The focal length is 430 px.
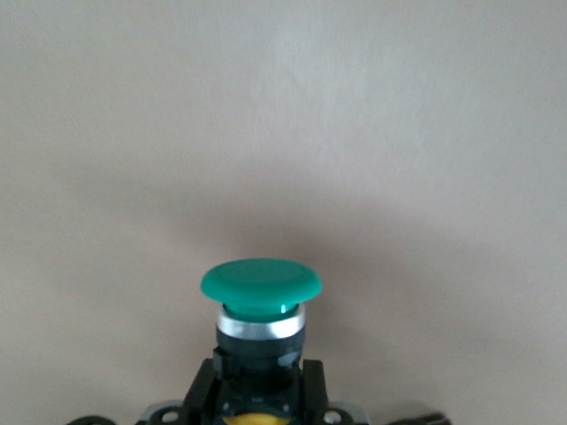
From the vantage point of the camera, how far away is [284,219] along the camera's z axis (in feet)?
0.794

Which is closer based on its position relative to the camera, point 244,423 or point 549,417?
point 244,423

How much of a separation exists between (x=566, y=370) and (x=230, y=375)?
21.6 cm

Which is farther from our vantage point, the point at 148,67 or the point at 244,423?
the point at 148,67

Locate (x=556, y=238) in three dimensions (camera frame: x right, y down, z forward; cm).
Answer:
(15.0, 1.4, 22.8)

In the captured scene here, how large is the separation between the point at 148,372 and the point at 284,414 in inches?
6.79

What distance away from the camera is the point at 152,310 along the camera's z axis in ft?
0.843

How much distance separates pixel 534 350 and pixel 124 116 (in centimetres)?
27.0

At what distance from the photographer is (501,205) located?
0.229 meters

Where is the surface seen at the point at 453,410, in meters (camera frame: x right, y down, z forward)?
(0.102, 0.119, 0.246)

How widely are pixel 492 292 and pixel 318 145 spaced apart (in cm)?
12.9

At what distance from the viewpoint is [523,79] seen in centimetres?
22.0

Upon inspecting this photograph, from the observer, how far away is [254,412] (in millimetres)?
120

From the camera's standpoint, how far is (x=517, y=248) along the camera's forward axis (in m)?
0.231

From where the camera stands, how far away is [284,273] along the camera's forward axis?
0.450ft

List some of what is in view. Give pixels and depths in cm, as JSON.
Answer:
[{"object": "button", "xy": [262, 297], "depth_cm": 12.2}]

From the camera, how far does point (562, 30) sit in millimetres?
216

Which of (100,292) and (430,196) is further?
(100,292)
